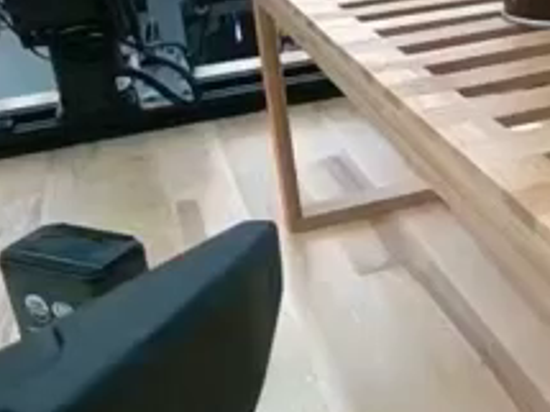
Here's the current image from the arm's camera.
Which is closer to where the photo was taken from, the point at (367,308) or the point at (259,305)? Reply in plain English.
Pretty sure it's the point at (259,305).

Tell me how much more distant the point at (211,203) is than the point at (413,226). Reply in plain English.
8.5 cm more distance.

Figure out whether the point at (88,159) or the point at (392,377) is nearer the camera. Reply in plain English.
The point at (392,377) is closer.

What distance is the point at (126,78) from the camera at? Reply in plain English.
77.5 cm.

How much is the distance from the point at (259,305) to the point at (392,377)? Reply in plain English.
That's roughly 29.1 cm.

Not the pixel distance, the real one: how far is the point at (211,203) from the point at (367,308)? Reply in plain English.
About 19.4 cm apart.

